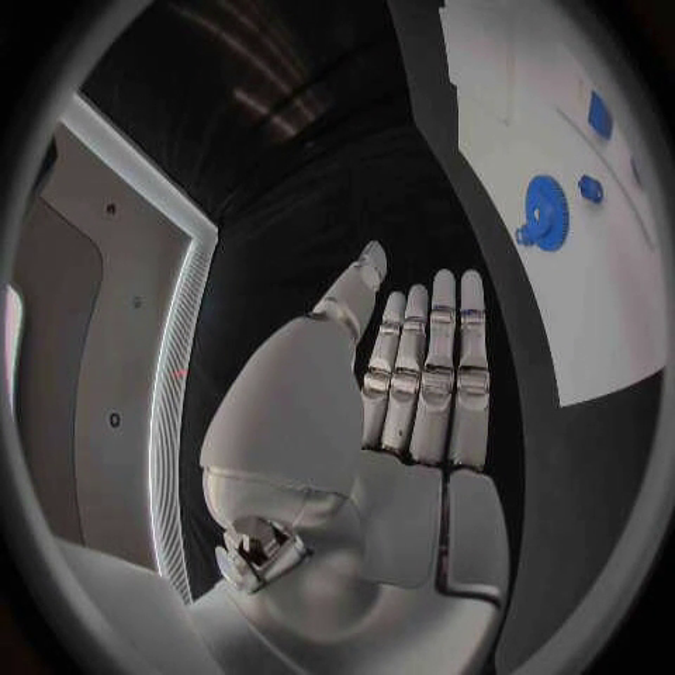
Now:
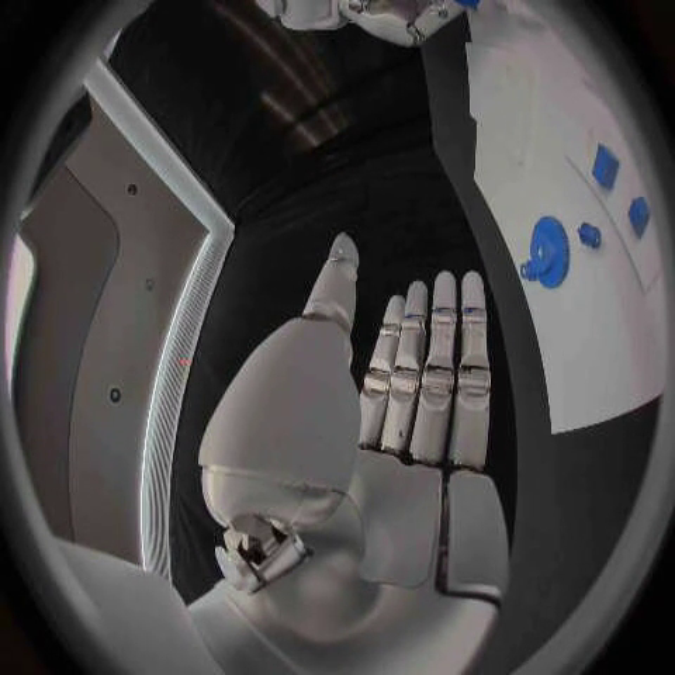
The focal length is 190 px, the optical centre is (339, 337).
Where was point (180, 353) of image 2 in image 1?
[175, 364]
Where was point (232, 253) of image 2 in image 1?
[218, 257]
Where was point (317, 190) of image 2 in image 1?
[298, 181]
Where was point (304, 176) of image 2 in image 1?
[284, 168]
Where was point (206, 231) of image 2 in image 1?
[189, 238]
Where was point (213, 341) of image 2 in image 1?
[206, 348]
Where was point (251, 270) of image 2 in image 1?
[237, 271]
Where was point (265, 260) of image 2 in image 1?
[251, 259]
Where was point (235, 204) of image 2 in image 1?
[216, 207]
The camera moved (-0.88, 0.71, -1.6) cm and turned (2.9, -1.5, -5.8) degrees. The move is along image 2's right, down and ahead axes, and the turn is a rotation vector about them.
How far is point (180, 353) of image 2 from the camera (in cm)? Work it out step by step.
In image 1: (175, 364)
Lens distortion: too large to triangulate
Estimated depth ≈ 125.8 cm
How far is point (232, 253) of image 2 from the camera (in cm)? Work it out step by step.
In image 1: (218, 257)
Lens distortion: too large to triangulate
Estimated depth ≈ 146.1 cm
